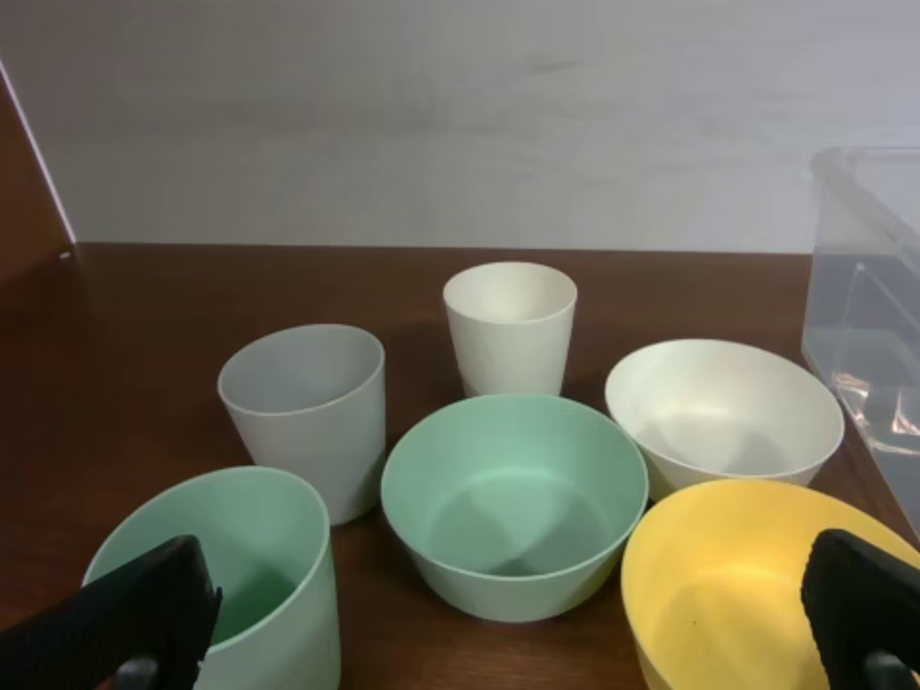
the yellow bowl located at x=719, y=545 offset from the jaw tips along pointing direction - 14.0 centimetres.
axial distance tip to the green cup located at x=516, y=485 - 19.5 centimetres.
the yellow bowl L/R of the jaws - Right.
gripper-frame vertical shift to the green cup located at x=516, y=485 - Down by 14.1 centimetres.
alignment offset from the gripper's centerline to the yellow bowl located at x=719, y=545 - Right by 9.2 centimetres, down by 13.0 centimetres.
